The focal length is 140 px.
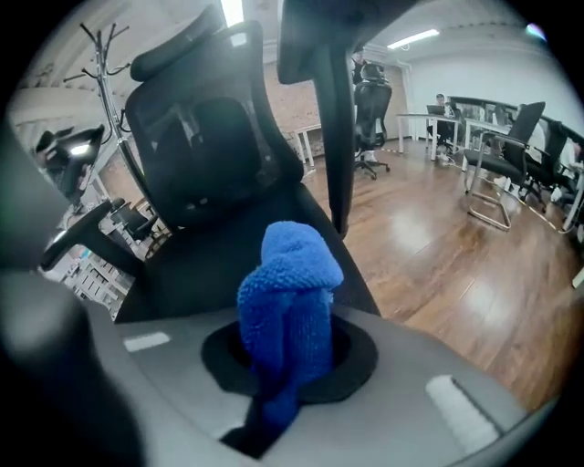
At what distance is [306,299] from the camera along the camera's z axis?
0.065 m

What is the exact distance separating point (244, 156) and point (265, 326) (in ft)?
1.108

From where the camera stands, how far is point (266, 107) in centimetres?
23.0

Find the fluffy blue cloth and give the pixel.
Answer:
(287, 275)

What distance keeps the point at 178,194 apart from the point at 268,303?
0.430m

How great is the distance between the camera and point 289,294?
6.3 cm

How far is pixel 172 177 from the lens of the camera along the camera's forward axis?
11.46 inches

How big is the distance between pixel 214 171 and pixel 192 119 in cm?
14.9

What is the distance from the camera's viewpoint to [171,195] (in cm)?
31.5

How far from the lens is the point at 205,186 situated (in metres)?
0.317

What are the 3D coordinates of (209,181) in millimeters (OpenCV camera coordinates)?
(-215, -130, 311)

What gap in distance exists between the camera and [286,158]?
0.308 meters

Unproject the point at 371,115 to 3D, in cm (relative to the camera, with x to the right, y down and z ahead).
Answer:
(80.0, -118.7, 104.6)

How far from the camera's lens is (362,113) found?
3.447 feet
